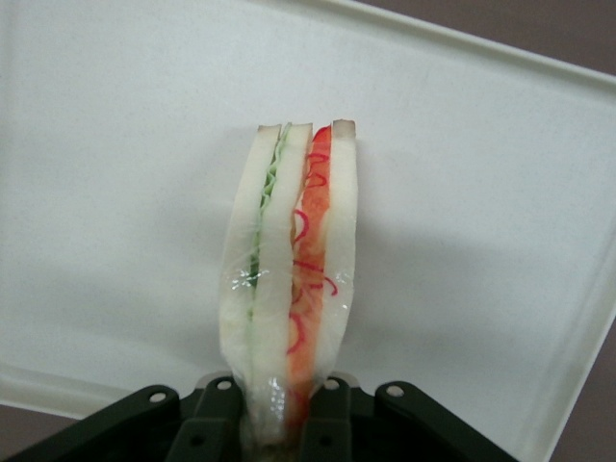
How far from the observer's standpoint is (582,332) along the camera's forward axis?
0.753ft

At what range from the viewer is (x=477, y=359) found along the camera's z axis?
0.234 meters

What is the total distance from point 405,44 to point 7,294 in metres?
0.270

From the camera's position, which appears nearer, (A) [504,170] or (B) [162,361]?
(A) [504,170]

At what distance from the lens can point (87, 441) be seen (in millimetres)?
92

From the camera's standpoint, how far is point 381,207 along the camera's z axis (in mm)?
213

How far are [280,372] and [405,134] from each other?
14.8cm

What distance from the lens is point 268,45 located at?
19.5 cm

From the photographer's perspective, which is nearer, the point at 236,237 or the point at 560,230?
the point at 236,237

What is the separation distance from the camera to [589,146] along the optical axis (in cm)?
20.7

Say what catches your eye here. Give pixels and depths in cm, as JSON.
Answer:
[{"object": "sandwich", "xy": [291, 279], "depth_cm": 11.8}, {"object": "tray", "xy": [115, 174], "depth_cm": 20.8}]

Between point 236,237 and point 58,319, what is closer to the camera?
point 236,237

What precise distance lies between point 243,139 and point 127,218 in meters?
0.081

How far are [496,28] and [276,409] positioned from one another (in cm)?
21.1

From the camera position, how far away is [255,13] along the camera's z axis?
19.2 centimetres

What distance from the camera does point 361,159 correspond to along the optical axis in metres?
0.208

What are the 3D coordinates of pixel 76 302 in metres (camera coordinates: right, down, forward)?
(-0.142, 0.040, 0.224)

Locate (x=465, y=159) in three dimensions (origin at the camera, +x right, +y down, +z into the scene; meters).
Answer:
(0.086, -0.043, 0.208)
